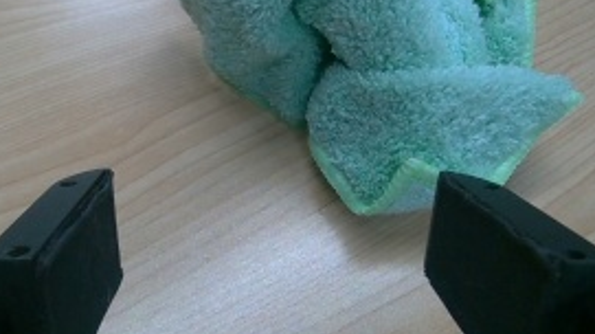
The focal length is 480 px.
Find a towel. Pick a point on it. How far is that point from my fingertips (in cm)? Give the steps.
Where the fingertips would meet: at (264, 188), depth ≈ 10.8 cm
Towel: at (391, 67), depth ≈ 16.1 cm
Ahead = object depth - fingertip depth = 16.1 - 10.8 = 5.3 cm
Right of the fingertips ≈ 4.5 cm
Down from the fingertips ≈ -4.3 cm
Straight-line distance = sqrt(ahead^2 + right^2 + down^2) = sqrt(5.3^2 + 4.5^2 + (-4.3)^2) = 8.2 cm
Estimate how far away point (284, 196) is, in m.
0.19
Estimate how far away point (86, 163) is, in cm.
19.7
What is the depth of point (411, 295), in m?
0.17
